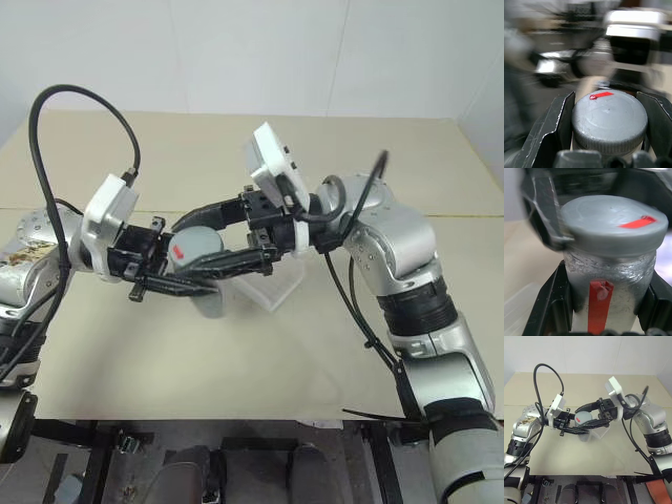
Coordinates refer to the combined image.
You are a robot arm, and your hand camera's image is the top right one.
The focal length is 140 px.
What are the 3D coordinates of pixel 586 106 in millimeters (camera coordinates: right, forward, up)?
(-1, 86, -14)

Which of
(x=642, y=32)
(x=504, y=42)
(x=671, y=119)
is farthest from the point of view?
(x=504, y=42)

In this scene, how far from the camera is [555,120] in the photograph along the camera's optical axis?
65 millimetres

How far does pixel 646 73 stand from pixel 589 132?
0.102 metres

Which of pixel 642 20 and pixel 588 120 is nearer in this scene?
pixel 588 120

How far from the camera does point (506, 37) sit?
0.265 m

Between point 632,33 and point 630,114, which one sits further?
point 632,33

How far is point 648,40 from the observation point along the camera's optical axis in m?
0.105

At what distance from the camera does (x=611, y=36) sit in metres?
0.125

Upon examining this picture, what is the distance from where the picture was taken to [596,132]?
70 millimetres

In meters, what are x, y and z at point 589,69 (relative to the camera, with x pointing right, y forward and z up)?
(0.004, 0.311, 0.032)

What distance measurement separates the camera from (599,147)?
2.66 inches

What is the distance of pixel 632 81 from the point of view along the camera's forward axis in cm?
14.0

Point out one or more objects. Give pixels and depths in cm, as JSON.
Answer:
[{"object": "round flat grey screw lid", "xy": [609, 118], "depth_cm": 7.7}]

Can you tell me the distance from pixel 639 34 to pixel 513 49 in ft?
0.811

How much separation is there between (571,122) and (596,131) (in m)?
0.017

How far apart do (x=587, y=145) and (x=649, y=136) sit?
0.124 ft

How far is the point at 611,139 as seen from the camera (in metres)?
0.066
